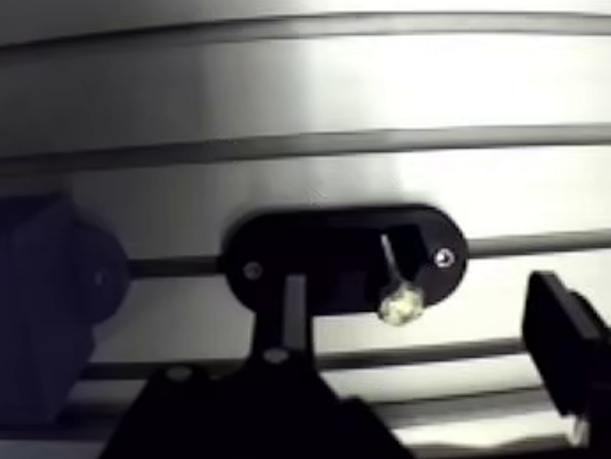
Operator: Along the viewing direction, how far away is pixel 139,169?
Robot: ~0.284 metres
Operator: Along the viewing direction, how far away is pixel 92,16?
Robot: ~0.266 metres
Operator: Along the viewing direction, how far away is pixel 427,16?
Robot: ~0.279 metres
